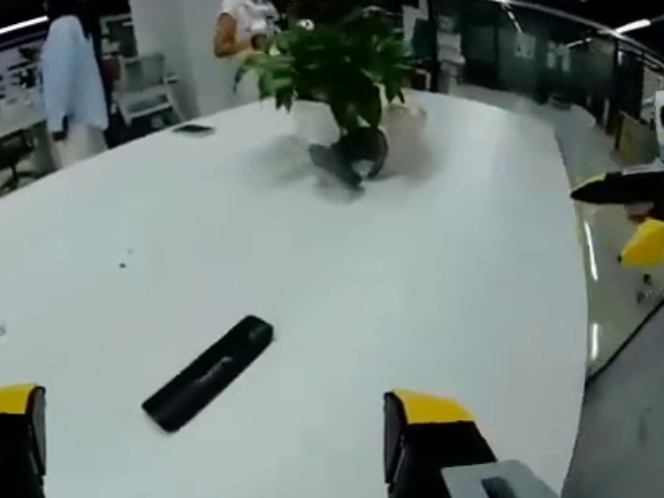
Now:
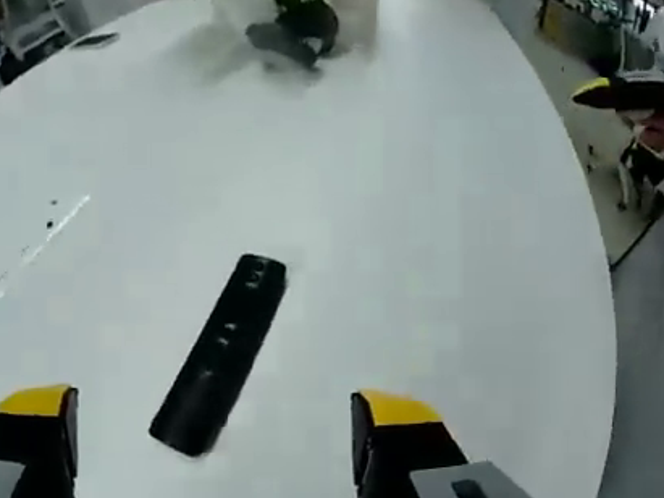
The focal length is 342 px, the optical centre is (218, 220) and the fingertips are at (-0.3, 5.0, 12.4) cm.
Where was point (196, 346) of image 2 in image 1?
[195, 363]
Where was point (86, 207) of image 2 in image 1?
[141, 260]
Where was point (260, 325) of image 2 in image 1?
[242, 363]
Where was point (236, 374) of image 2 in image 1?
[215, 389]
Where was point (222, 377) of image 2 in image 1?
[206, 387]
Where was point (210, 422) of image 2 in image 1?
[189, 413]
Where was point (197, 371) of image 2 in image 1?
[193, 378]
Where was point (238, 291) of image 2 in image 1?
[238, 336]
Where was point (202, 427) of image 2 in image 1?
[183, 415]
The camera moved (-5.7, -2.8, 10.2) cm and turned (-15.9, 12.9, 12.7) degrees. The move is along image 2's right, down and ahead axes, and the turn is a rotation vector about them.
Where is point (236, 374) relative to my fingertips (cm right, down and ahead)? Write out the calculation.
Match in image 1: (215, 389)
Lens distortion: significant, but it mostly cancels in the depth
Corrected for the turn = (215, 389) rotated by (15.9, -12.9, -12.7) degrees = (165, 290)
Disparity in y = 290 - 374 = -84 px
Pixels from centre = 290 - 220 = 70 px
Depth = (focal length × move down - pixels from centre × move ahead) / disparity = (342 × (-2.8) - 70 × 10.2) / (-84) = (-957.6 - 714) / (-84) = -1671.6 / (-84) = 19.9 cm
Right of the camera ≈ 1.2 cm
Down from the camera ≈ 9.6 cm
Offset = (right, down, depth) - fingertips = (1.2, 9.6, 19.9) - (-0.3, 5.0, 12.4) = (1.5, 4.6, 7.5) cm
Between the fingers? no
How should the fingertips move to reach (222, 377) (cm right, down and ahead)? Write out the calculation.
Match in image 1: (206, 387)
Lens distortion: significant, but it mostly cancels in the depth
Corrected for the turn = (206, 387) rotated by (15.9, -12.9, -12.7) degrees = (157, 291)
Disparity in y = 291 - 377 = -86 px
Pixels from centre = 291 - 220 = 71 px
Depth = (focal length × move down - pixels from centre × move ahead) / disparity = (342 × (-2.8) - 71 × 10.2) / (-86) = (-957.6 - 724.2) / (-86) = -1681.8 / (-86) = 19.6 cm
Right of the camera ≈ 0.2 cm
Down from the camera ≈ 9.6 cm
Offset = (right, down, depth) - fingertips = (0.2, 9.6, 19.6) - (-0.3, 5.0, 12.4) = (0.5, 4.6, 7.2) cm
Between the fingers? no
